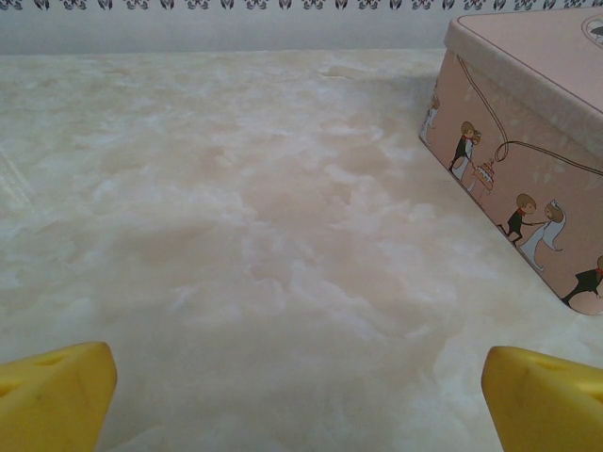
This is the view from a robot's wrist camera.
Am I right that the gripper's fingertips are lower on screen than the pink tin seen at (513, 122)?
yes
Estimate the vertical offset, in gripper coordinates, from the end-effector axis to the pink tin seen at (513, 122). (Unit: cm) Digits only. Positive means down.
-3.6
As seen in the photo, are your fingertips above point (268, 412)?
yes
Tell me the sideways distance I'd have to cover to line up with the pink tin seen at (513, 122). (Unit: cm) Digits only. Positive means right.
11.8
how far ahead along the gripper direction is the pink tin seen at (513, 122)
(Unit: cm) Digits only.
13.9
